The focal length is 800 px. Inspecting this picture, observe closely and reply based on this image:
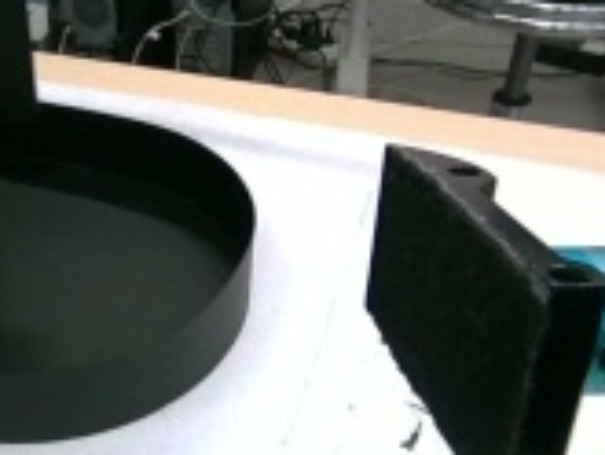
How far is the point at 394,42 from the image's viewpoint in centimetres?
213.5

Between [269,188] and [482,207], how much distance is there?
0.251m

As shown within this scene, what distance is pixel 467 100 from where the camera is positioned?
6.169ft

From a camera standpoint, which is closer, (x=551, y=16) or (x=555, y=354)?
(x=555, y=354)

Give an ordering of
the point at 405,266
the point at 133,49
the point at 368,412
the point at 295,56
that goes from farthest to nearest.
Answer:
the point at 295,56, the point at 133,49, the point at 368,412, the point at 405,266

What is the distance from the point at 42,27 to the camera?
1.750 m

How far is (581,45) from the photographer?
2013 millimetres

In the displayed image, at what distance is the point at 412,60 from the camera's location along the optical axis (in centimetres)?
204.3

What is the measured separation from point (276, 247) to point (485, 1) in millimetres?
721

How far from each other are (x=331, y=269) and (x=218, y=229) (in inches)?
1.82

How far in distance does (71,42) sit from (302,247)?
1447mm

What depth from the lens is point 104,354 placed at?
0.842 feet

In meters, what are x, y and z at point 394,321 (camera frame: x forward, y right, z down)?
(0.118, 0.012, 0.013)

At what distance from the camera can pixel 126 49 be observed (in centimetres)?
163.5

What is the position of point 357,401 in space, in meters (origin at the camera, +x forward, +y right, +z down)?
(0.253, 0.016, 0.053)

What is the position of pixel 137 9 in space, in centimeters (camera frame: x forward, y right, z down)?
(163.2, -34.1, -45.4)

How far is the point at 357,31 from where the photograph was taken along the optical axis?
71.57 inches

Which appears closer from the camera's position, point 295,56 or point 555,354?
point 555,354

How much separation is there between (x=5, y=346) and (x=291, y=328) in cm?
9.8

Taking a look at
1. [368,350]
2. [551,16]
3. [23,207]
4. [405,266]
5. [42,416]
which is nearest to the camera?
[405,266]

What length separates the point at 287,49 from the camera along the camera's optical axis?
2.042 m

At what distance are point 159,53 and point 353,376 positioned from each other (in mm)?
1572

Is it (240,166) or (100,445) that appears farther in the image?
(240,166)
